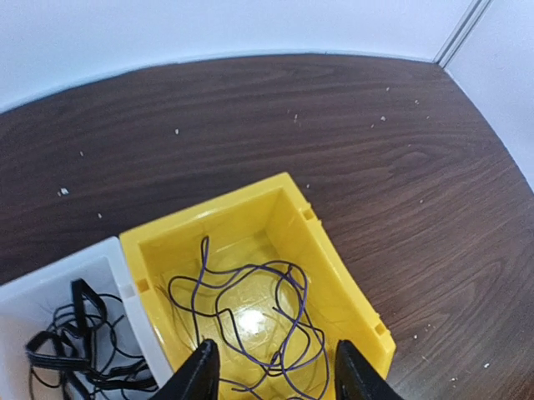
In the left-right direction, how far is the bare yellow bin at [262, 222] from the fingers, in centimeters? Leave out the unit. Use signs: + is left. +1.2
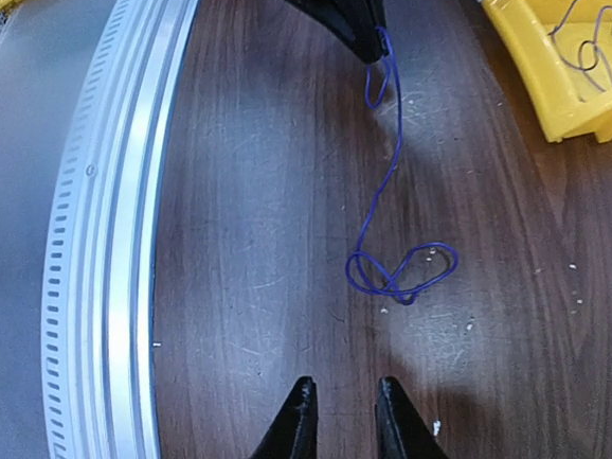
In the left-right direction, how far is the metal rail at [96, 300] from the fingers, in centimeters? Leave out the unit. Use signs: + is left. +18.6
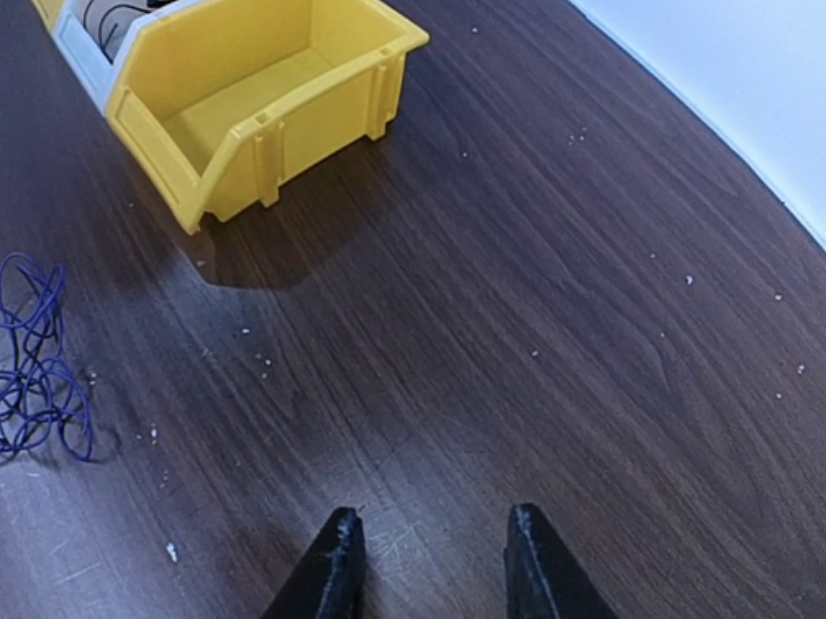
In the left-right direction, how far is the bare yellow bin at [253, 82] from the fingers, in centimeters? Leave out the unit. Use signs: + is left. +13.2
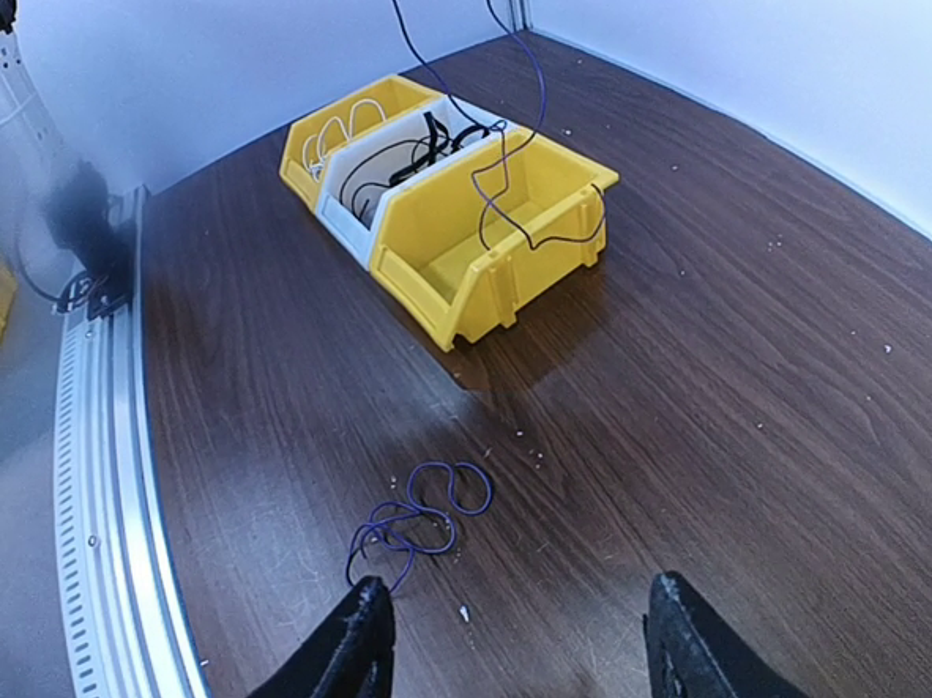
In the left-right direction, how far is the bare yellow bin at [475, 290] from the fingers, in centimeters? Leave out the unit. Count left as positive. +2.8
